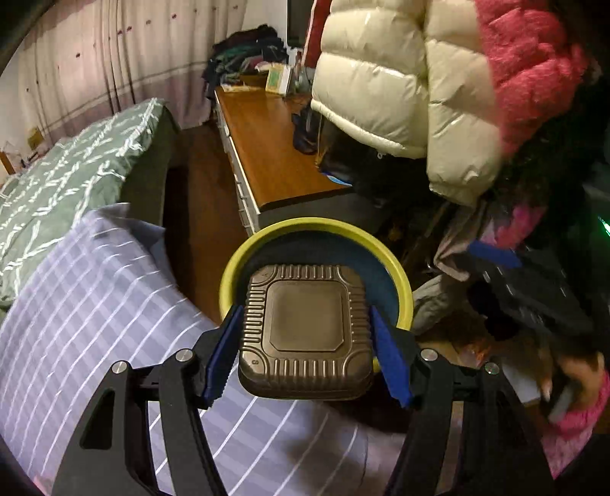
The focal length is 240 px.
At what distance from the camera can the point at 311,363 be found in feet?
0.283

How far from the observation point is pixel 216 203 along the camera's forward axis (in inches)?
57.88

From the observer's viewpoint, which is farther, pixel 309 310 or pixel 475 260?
pixel 475 260

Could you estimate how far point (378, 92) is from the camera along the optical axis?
0.258m

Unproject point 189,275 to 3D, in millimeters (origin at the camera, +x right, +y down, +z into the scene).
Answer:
(-585, 124, 1112)

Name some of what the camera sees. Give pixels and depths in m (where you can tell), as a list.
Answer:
- brown ribbed tray (305, 324): 0.098 m
- checked tablecloth (95, 305)
- yellow-rimmed bin (267, 237): 0.328 m

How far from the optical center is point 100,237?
223 mm

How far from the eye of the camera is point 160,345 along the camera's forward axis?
0.560 ft

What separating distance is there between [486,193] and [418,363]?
1.123ft

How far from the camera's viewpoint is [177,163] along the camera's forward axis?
180.3 cm

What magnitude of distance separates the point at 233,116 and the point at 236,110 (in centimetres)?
10.6

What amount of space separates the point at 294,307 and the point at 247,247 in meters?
0.219

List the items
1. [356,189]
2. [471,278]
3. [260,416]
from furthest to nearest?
[356,189] → [471,278] → [260,416]

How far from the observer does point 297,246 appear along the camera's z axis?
363mm

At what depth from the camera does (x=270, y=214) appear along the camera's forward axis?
58.5 cm

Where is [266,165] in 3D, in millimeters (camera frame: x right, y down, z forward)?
(-109, -263, 674)

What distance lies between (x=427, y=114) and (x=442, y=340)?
670 millimetres

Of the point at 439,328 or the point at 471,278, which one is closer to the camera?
the point at 471,278
